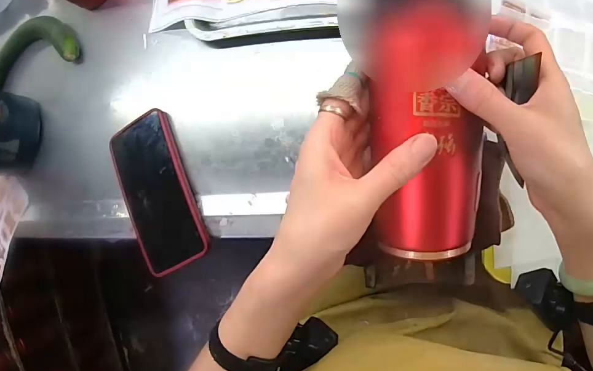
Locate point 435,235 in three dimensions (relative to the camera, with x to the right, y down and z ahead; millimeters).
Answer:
(100, 36, 258)

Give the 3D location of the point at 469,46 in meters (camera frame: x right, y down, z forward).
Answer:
(0.113, -0.098, 0.229)

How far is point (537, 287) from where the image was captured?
0.801 ft

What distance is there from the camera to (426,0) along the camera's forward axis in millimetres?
237

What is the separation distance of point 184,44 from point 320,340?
34.3 centimetres

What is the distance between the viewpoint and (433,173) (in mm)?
247

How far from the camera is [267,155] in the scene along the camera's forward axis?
0.379 m

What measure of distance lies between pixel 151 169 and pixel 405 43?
28.4cm

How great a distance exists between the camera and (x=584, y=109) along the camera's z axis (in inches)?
12.02

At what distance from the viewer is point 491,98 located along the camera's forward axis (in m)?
0.196

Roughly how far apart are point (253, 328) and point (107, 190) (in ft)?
0.908

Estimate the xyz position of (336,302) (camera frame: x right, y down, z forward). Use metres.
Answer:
(0.046, 0.143, 0.452)

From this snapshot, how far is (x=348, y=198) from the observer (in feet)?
0.735

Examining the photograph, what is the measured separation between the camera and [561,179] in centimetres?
17.3

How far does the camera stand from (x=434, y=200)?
252 mm

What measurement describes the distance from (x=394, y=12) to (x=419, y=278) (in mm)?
236

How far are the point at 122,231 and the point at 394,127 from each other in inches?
13.08
